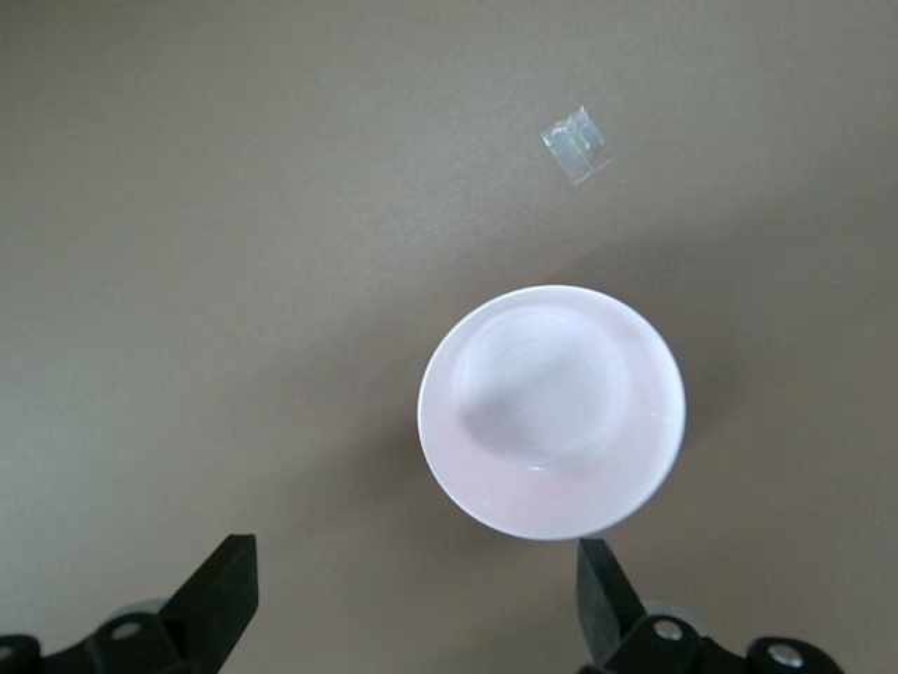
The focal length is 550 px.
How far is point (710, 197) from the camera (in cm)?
26.9
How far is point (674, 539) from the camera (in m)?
0.300
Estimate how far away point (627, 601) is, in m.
0.116
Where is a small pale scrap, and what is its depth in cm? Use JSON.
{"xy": [575, 141], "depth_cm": 26.7}
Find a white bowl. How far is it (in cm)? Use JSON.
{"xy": [553, 399], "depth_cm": 28.8}
